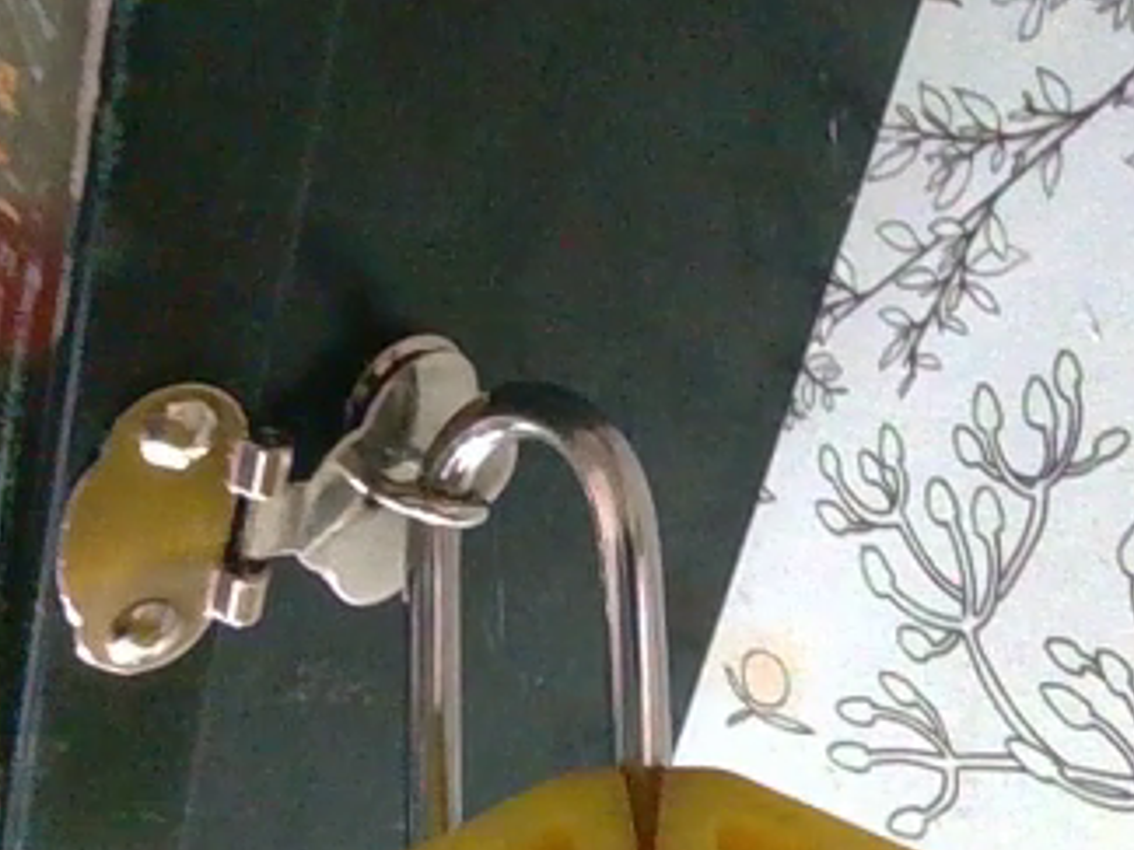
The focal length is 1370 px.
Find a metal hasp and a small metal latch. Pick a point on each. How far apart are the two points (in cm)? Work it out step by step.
Metal hasp: pixel (512, 418), depth ~ 9.4 cm
Small metal latch: pixel (183, 515), depth ~ 9.0 cm
Gap in the image plane ~ 2.2 cm
Depth gap = 9.4 - 9.0 = 0.4 cm
Distance = sqrt(gap in the image plane**2 + depth gap**2) = sqrt(2.2**2 + 0.4**2) = 2.2 cm
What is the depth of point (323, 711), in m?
0.108
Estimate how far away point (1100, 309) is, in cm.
12.8
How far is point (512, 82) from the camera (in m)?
0.102
